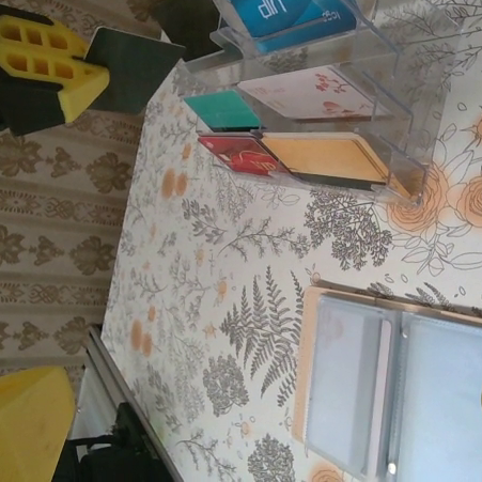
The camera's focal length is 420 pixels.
Question: what correction lines the end effector up with the teal card at <222, 110>? horizontal and vertical
Answer: 37 mm to the left, 17 mm up

Question: What distance is the teal card at <222, 110> from the camera at?
Answer: 313 mm

Question: Euclidean distance, fingertips → the red card at <242, 153>?
Answer: 247 mm

